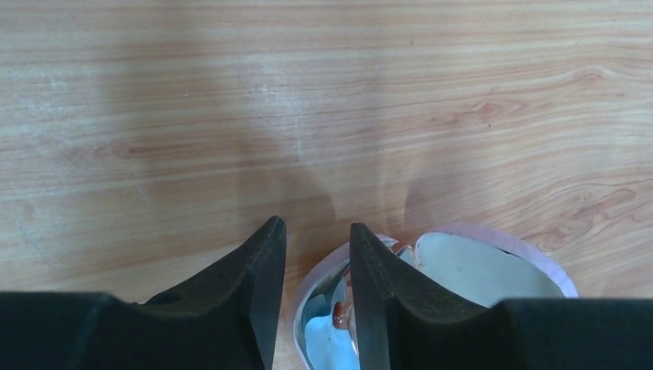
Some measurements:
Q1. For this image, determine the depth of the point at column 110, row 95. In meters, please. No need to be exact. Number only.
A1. 0.11

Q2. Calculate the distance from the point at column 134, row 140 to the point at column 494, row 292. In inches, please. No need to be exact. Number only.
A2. 5

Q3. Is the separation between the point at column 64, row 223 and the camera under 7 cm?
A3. No.

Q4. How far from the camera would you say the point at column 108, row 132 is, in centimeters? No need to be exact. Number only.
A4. 12

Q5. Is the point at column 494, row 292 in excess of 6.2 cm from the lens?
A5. Yes.

